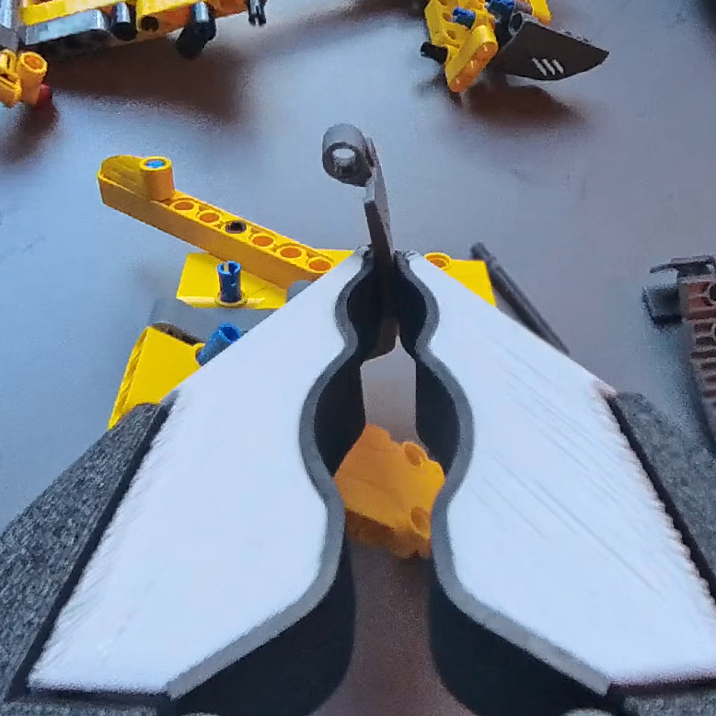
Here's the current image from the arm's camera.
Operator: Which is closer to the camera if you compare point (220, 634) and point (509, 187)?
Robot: point (220, 634)
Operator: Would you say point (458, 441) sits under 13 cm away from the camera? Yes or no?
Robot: yes
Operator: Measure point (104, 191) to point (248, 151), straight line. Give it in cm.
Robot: 6.2 cm
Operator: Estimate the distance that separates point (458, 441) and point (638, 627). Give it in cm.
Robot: 3.3 cm
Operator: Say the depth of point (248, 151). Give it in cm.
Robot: 23.1 cm
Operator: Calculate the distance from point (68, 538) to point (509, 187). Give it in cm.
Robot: 19.4 cm
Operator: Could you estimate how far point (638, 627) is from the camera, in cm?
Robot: 6.8 cm
